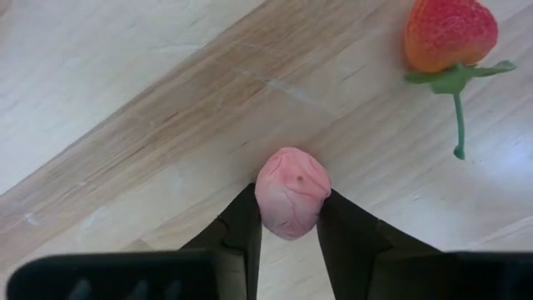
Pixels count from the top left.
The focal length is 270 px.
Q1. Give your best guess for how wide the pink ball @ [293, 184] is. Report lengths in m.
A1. That'd be about 0.023 m.

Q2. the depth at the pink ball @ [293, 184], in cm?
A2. Maybe 8.4 cm.

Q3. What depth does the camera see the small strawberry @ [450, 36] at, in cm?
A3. Looks like 7.2 cm.

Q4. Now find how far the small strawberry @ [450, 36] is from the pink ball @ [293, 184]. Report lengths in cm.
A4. Just about 6.0 cm.

